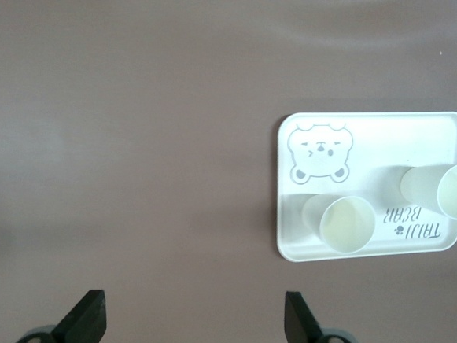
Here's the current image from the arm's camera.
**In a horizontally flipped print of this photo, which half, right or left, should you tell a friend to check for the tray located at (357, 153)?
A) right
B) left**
B)

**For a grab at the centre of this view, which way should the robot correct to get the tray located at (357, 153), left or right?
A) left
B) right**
B)

